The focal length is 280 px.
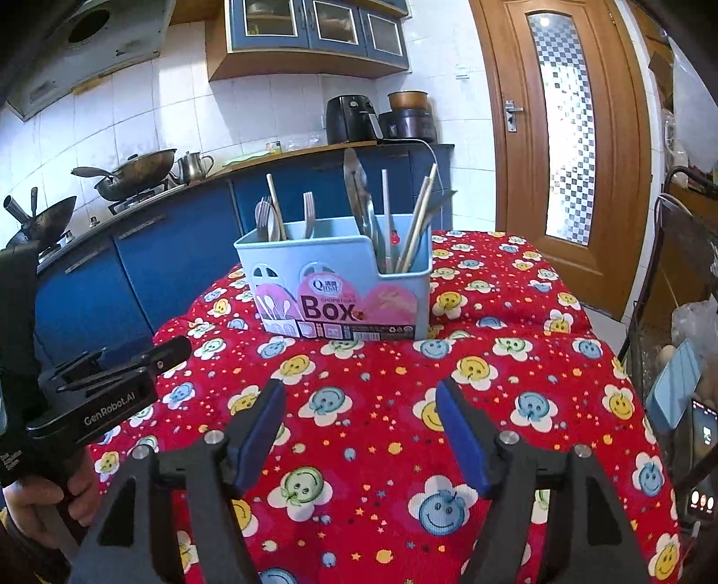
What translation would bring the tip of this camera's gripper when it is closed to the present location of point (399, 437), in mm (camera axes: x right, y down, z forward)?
(26, 48, 42)

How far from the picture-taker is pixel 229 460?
0.063m

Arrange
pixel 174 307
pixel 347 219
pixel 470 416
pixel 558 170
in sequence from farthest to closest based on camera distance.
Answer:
pixel 558 170
pixel 174 307
pixel 347 219
pixel 470 416

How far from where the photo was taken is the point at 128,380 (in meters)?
0.098

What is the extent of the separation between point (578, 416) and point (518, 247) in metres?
0.356

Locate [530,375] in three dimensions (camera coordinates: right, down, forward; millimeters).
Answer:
(142, 52, 193)

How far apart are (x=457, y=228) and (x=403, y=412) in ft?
5.307

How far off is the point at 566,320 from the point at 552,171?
4.121 ft

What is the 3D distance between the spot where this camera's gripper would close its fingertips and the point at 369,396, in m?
0.084

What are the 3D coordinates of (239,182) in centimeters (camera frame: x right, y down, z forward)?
(-35.3, -38.2, 69.0)

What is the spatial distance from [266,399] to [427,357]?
170 millimetres

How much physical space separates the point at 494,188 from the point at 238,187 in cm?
128.5

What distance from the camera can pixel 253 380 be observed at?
0.240m

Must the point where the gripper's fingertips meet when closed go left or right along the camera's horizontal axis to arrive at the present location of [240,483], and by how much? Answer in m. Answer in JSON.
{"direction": "left", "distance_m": 0.032}

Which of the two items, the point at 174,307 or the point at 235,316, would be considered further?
the point at 174,307

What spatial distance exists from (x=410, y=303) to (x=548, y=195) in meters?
1.367

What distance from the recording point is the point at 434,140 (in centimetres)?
128.4

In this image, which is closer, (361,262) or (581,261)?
(361,262)

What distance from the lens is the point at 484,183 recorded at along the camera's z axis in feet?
4.283

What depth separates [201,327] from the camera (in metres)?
0.331

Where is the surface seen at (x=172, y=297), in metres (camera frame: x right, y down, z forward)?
(-0.541, -0.042, 0.665)

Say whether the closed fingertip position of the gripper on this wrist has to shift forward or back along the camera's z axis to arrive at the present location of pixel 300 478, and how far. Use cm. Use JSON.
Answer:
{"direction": "forward", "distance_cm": 2.4}

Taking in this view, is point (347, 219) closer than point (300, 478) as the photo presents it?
No

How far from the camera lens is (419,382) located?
0.695 ft

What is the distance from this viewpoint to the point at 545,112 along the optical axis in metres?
0.836

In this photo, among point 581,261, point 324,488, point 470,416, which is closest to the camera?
point 470,416

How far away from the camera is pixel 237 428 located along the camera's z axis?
2.95 inches
